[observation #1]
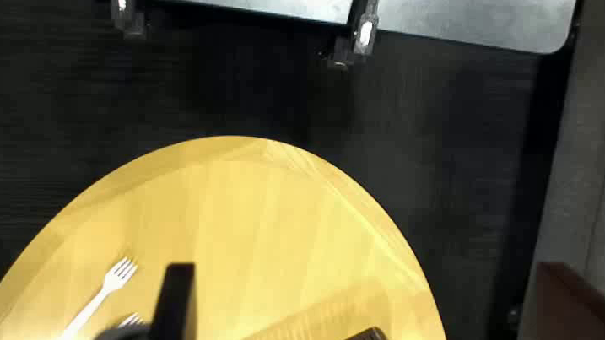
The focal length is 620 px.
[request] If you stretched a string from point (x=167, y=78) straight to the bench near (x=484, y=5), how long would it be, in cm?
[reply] About 81 cm.
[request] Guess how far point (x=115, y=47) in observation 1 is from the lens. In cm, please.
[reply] About 127 cm.
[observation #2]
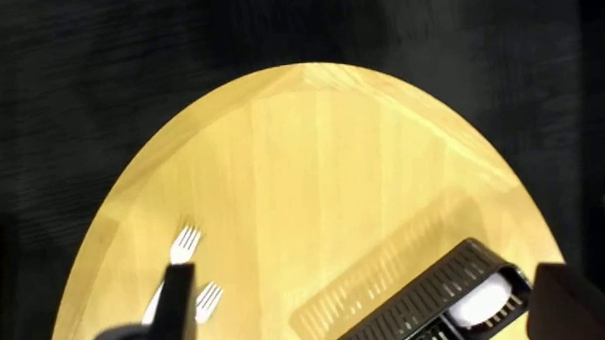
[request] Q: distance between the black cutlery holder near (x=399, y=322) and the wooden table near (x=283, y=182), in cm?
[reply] About 21 cm.
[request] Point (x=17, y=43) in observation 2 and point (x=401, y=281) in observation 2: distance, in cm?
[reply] About 87 cm.
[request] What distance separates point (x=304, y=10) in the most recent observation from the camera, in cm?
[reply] About 128 cm.
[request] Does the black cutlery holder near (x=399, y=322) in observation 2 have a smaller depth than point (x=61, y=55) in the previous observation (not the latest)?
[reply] Yes.
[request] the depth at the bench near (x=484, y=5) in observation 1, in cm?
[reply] About 63 cm.
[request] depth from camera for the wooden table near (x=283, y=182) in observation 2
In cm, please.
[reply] About 75 cm.
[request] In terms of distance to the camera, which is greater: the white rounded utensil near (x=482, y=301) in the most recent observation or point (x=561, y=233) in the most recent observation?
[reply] Point (x=561, y=233) in the most recent observation.
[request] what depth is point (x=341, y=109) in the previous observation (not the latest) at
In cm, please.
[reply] About 140 cm.
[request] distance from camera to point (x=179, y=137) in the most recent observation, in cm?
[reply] About 71 cm.
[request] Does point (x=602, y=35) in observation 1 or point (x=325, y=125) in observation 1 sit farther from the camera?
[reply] Point (x=325, y=125) in observation 1.
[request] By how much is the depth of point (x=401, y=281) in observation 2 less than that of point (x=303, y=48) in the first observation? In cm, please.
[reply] 57 cm.
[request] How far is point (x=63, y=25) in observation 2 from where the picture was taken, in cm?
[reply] About 119 cm.
